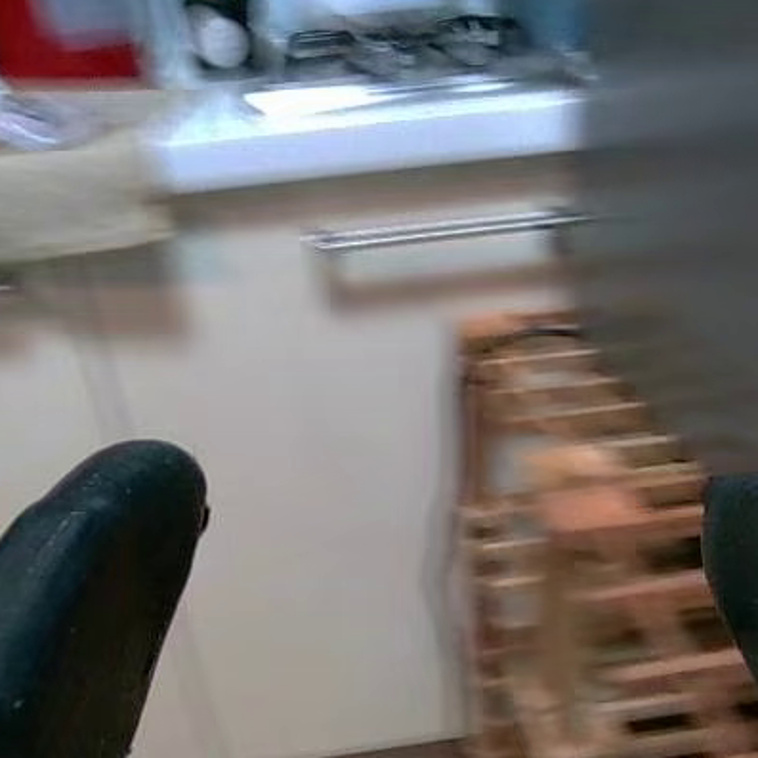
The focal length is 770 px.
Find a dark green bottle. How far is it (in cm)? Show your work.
Pixel: (210, 39)
Edges: (187, 20), (250, 17)
Size in pixels = √((250 − 187)² + (20 − 17)²) = 63 px
Physical size ≈ 7.0 cm
Depth = focal length × physical size / size in pixels = 770 × 7.0 / 63 = 85.6 cm
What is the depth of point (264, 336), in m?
0.62
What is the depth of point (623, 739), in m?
0.48
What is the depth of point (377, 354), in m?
0.64
